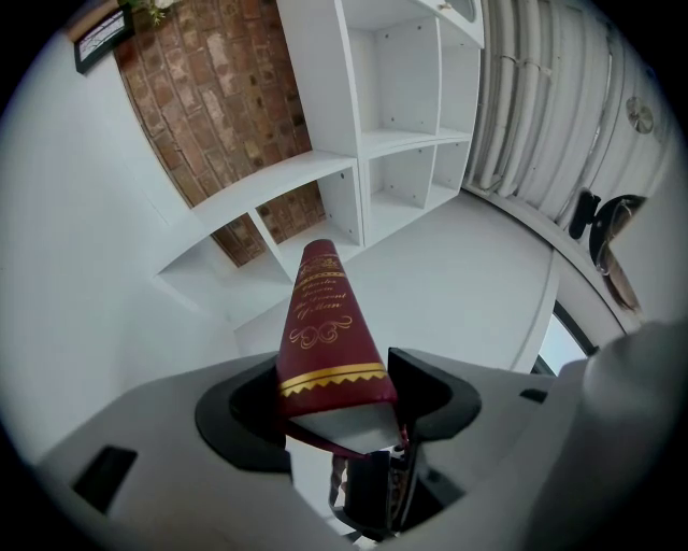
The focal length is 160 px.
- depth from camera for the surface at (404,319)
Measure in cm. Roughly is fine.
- Somewhere near 68 centimeters.
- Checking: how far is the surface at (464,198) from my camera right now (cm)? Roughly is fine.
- 115 centimeters from the camera.
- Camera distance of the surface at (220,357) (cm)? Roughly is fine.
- Maybe 30 centimeters.
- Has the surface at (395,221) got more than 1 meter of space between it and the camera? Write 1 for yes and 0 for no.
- 0
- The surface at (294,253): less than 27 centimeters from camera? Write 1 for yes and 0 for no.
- 0
